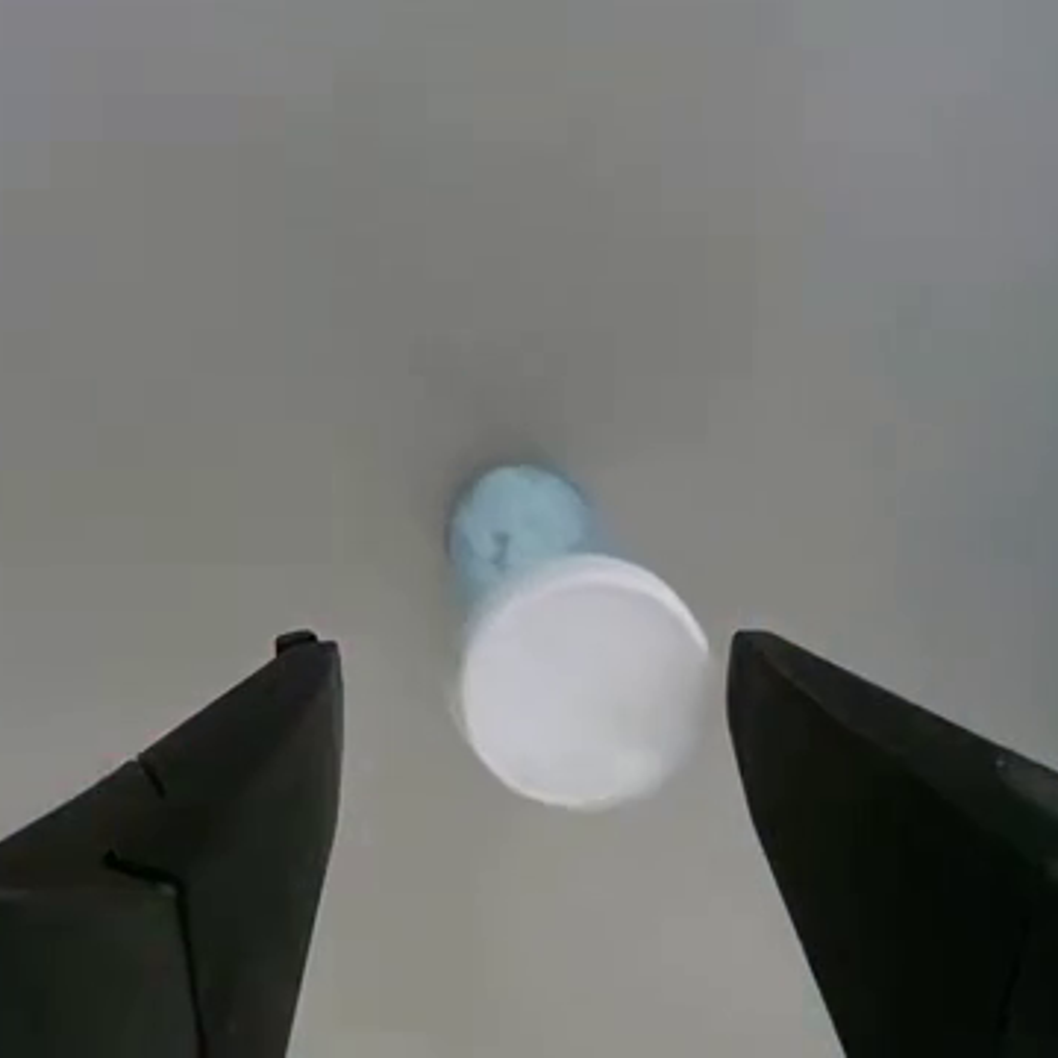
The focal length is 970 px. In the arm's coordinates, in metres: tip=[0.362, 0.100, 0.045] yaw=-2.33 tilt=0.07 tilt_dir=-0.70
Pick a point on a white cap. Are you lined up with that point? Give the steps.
White cap: at (583, 683)
Where the gripper would land: (561, 689)
Error right in the image ≈ 0.001 m
Error up in the image ≈ 0.005 m
Image right, in the arm's axes = (cos(yaw), sin(yaw)) = (cos(-2.33), sin(-2.33)) = (-0.688, -0.725)
Image up, in the arm's axes = (-sin(yaw), cos(yaw)) = (0.725, -0.688)
Move = error right × image right + error up × image up = 0.001 × (-0.688, -0.725) + 0.005 × (0.725, -0.688) = (0.003, -0.004) m
Target = tip + move = (0.362, 0.100) + (0.003, -0.004) = (0.365, 0.096) m
Length of the move = √(0.003² + (-0.004)²) = 0.005 m
Lined up (within 0.02 m)? 0.005 < 0.02, so yes
